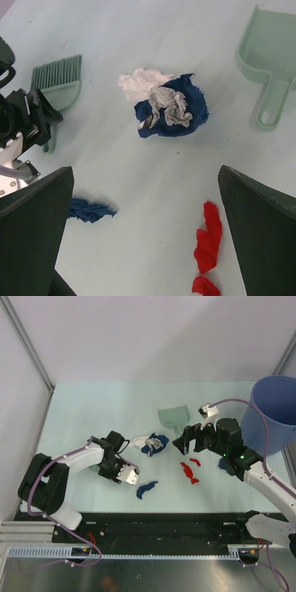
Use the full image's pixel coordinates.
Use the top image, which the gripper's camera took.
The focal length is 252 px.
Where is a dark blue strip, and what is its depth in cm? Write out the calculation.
Pixel: (90, 210)
Edge pixels: (90, 222), (94, 202)
Apparent span = sqrt((94 - 90)^2 + (222 - 202)^2) = 20 px
True span ≈ 2.8 cm
Depth = focal length * true span / apparent span = 252 * 2.8 / 20 = 35.3 cm
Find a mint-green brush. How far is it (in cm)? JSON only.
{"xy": [57, 83], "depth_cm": 48.2}
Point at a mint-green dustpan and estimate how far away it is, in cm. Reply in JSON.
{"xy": [295, 49], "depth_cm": 34.9}
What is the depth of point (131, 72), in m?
0.432
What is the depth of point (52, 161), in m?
0.434
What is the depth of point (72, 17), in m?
0.528
